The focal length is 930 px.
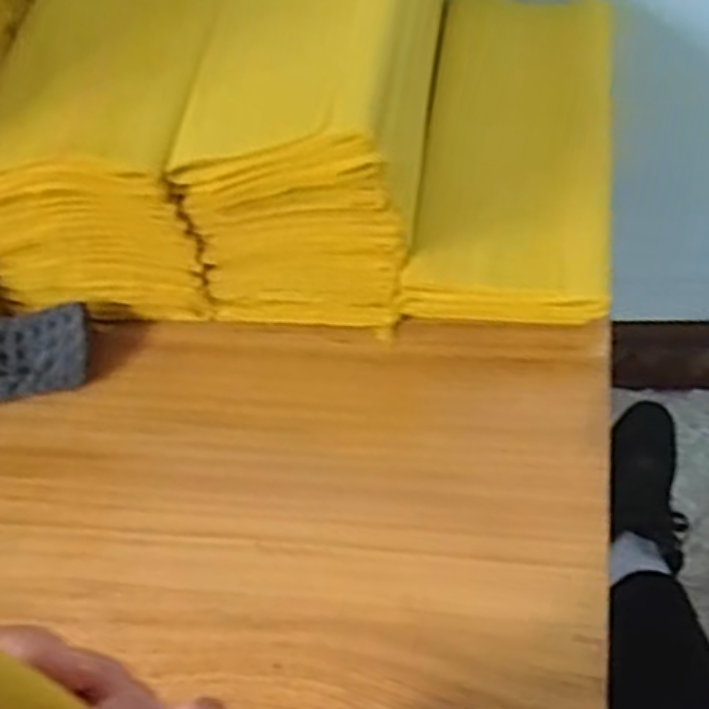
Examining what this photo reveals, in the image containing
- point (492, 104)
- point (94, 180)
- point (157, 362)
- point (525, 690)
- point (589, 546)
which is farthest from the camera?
point (492, 104)

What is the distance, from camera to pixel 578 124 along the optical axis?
2.086ft

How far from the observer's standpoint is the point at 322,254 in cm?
55.8

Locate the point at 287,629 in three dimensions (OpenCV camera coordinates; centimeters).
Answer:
(-3.4, 14.0, 46.3)

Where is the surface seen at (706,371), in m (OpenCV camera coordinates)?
(0.413, 0.021, 1.076)

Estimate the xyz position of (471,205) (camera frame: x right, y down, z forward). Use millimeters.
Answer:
(73, -92, 587)

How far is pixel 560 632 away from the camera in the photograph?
44.2 centimetres

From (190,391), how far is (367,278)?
12.7 cm

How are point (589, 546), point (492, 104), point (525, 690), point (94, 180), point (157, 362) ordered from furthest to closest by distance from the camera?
point (492, 104)
point (157, 362)
point (94, 180)
point (589, 546)
point (525, 690)

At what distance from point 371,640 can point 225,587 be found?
85 mm

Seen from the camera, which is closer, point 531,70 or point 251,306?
point 251,306

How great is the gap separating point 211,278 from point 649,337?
2.233 ft

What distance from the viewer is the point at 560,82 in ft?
2.188

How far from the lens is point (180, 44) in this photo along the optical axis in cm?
58.9

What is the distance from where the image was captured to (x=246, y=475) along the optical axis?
1.729 feet

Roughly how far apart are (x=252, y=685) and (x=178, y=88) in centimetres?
34.3

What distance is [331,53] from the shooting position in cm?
55.5

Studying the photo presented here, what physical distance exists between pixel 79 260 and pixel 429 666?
1.058 feet

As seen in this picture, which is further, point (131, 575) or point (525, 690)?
point (131, 575)

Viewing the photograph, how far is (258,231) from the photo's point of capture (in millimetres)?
550

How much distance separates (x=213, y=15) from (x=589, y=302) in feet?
0.963

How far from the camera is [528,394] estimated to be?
0.543 meters
